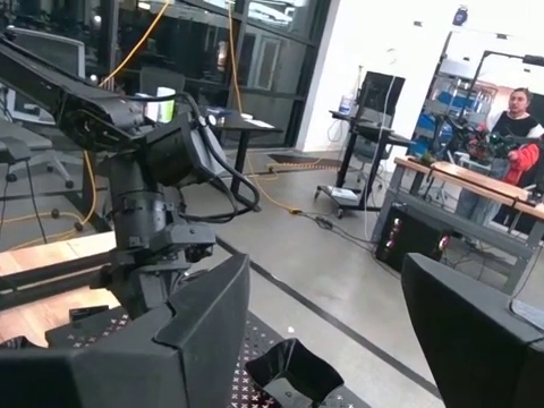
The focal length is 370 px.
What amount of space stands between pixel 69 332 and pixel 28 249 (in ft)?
1.550

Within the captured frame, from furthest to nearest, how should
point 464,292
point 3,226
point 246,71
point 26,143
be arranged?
point 246,71, point 3,226, point 26,143, point 464,292

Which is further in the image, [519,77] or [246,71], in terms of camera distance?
[246,71]

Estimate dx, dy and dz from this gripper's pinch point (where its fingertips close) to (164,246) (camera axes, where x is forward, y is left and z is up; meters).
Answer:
(0.244, 0.118, -0.021)

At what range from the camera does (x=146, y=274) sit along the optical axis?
37.6cm

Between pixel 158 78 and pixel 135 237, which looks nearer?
pixel 135 237

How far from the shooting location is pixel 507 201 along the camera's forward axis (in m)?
2.534

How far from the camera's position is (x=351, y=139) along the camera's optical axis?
3730 mm

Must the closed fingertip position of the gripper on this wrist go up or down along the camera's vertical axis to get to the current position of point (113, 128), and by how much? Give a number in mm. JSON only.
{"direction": "up", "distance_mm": 96}

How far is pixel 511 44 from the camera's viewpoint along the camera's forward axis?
4.269 meters

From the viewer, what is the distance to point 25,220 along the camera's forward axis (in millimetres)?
2517

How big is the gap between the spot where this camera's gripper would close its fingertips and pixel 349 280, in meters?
2.694

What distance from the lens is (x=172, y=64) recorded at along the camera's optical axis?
4.054 meters

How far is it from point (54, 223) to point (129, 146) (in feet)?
8.184

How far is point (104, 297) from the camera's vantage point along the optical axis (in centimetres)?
73.3

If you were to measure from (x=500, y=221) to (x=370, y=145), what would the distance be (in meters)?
1.408

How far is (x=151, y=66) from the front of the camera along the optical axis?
3.897 metres

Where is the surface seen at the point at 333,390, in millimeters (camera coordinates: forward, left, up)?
(404, -70, -208)

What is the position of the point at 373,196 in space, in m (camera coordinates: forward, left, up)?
(3.955, -1.116, 0.080)

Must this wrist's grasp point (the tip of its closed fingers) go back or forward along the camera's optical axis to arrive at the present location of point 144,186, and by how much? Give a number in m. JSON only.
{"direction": "forward", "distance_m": 0.298}

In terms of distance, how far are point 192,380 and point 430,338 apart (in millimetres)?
57

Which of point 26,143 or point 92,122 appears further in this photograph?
point 26,143

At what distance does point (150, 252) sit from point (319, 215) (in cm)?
338.8

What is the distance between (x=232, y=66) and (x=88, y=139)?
4.451 meters

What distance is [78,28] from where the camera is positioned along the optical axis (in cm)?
346.7

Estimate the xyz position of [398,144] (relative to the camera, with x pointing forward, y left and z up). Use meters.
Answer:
(3.443, -1.216, 0.570)

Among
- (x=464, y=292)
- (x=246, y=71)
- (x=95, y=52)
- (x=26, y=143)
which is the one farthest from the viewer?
(x=246, y=71)
